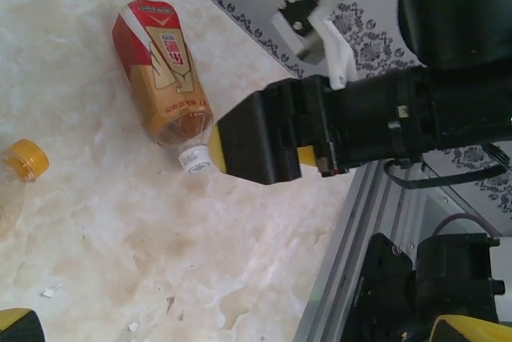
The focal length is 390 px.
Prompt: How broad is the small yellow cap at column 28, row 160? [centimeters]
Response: 2.9

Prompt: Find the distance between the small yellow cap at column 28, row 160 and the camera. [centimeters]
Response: 29.2

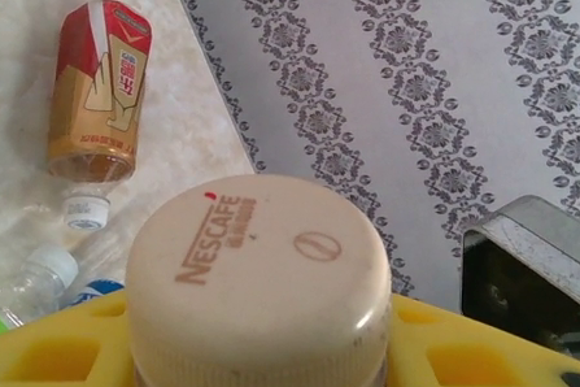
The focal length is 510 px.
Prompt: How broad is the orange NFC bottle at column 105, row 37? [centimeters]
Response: 6.6

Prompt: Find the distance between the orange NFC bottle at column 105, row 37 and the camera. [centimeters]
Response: 39.9

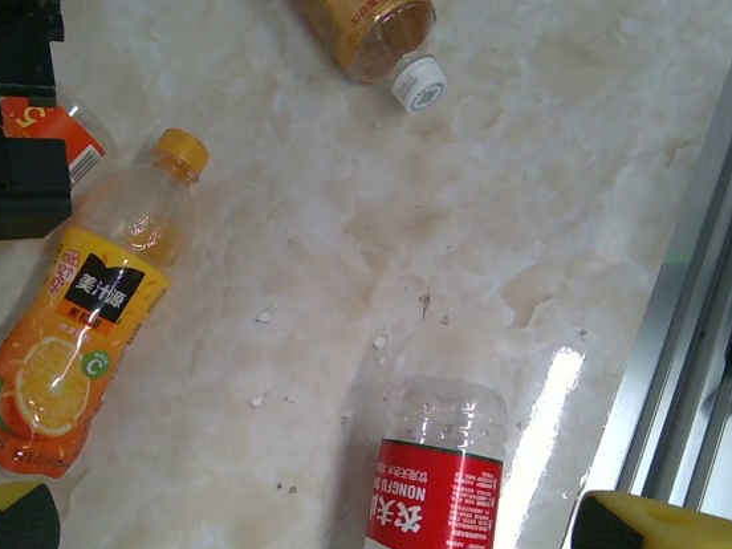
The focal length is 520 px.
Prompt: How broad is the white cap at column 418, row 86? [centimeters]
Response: 3.0

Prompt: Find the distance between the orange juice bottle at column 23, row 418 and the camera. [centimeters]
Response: 24.9

